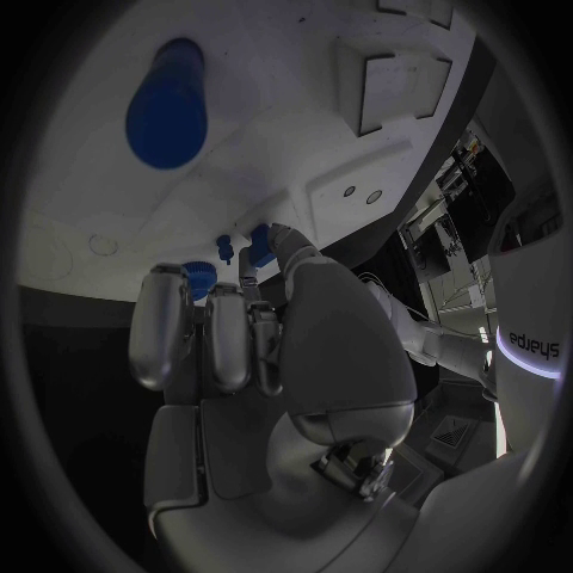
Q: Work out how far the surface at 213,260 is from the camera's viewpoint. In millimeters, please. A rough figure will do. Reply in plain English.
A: I'd estimate 170 millimeters.
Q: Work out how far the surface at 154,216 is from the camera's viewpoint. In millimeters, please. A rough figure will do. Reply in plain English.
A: I'd estimate 85 millimeters.
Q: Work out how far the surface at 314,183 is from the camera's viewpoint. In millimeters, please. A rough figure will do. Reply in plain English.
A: I'd estimate 125 millimeters.
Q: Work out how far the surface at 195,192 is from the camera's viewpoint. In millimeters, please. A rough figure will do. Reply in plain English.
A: I'd estimate 89 millimeters.
